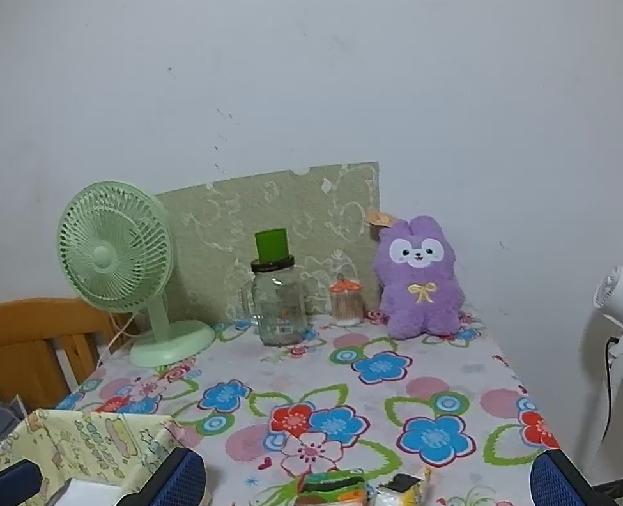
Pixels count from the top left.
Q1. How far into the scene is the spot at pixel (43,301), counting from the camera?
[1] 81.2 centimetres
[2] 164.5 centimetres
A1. 1

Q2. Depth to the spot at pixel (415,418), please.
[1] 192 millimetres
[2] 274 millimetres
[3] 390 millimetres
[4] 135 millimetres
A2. 3

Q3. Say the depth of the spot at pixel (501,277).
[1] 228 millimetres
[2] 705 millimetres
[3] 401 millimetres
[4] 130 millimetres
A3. 2

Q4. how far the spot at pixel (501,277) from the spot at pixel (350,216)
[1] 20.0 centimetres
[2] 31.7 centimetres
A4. 2

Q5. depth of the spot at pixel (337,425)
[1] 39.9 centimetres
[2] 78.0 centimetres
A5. 1

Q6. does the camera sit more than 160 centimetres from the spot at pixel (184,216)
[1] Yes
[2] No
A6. 2

